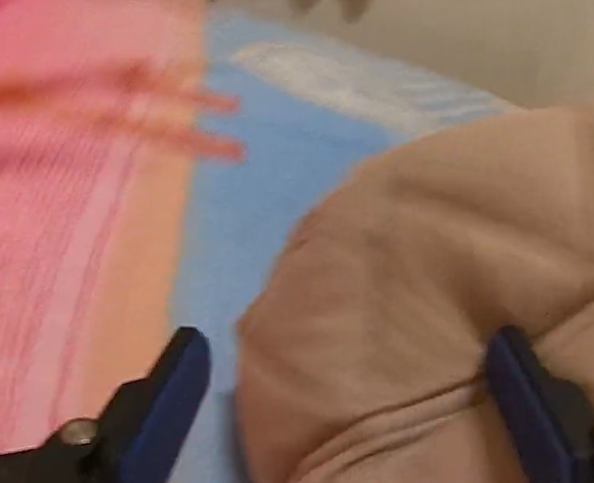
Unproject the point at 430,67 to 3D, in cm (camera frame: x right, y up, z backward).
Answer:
(54.8, 72.1, -185.7)

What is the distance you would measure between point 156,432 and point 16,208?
0.226 meters

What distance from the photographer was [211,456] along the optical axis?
18.3 cm

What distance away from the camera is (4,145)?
28.7 cm

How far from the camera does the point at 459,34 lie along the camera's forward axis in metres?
1.777

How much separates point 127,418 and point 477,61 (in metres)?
2.095

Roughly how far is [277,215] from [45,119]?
196mm

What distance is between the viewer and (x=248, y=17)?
2.919 feet

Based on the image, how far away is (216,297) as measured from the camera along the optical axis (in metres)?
0.261

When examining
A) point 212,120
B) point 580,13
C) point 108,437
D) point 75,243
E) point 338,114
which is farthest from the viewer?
point 580,13

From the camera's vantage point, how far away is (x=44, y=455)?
0.068 m

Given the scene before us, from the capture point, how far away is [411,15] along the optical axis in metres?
1.728

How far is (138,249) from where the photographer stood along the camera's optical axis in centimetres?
26.8

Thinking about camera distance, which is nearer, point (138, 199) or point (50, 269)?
point (50, 269)

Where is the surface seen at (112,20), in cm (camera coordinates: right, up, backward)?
(-26.4, 30.1, -58.9)

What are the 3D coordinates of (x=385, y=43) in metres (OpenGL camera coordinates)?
(0.343, 0.787, -1.791)

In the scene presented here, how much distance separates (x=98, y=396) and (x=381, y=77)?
0.791 m

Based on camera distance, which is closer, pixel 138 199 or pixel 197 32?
pixel 138 199

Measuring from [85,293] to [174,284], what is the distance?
0.164 feet

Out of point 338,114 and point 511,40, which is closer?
point 338,114

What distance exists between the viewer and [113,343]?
20.9 centimetres

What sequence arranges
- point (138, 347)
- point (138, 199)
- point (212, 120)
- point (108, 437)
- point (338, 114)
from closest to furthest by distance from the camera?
point (108, 437)
point (138, 347)
point (138, 199)
point (212, 120)
point (338, 114)

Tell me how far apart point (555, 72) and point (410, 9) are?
0.700m
